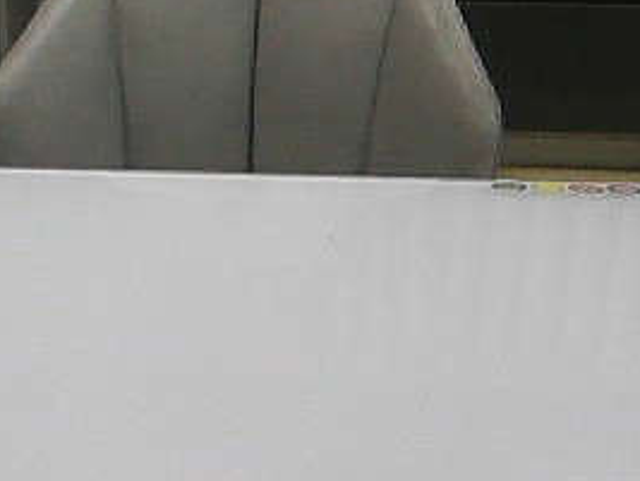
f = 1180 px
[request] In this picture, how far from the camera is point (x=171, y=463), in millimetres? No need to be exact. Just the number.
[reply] 503
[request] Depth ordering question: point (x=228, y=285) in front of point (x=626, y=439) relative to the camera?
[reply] No
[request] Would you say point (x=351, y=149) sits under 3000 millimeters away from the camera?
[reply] Yes
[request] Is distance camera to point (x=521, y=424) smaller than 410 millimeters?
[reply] No
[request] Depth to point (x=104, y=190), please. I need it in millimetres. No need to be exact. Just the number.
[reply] 840
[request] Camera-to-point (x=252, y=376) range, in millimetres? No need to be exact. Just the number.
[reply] 582
